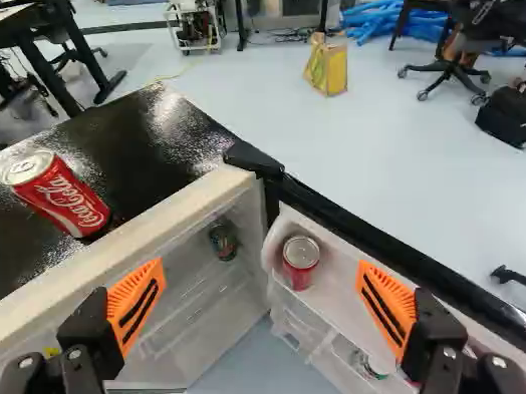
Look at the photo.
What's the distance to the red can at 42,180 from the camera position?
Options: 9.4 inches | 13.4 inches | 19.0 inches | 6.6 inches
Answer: 9.4 inches
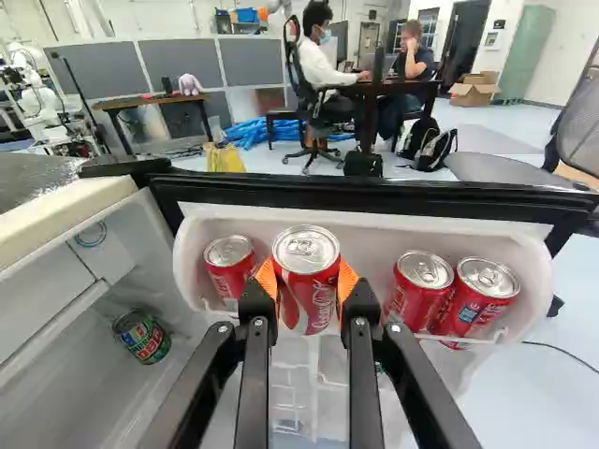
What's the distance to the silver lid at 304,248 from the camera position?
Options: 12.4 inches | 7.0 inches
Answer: 7.0 inches
